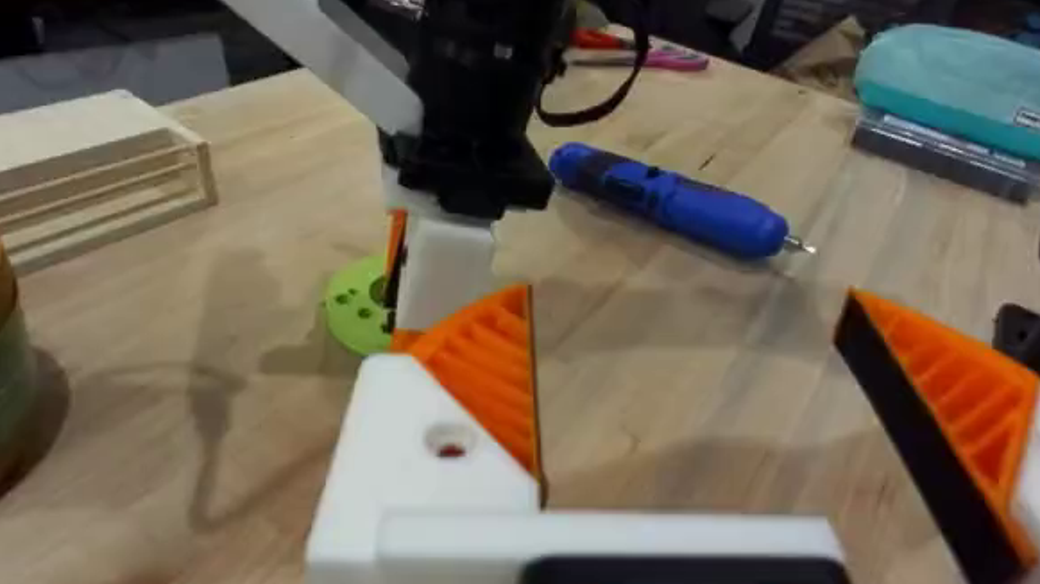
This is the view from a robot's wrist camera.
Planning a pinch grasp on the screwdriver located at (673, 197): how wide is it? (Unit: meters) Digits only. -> 0.046
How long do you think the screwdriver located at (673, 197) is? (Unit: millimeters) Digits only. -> 206
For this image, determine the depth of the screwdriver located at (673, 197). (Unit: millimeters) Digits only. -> 523
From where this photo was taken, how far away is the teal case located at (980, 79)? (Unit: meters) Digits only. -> 0.719
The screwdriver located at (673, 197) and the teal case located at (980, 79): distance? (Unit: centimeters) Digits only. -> 45.5
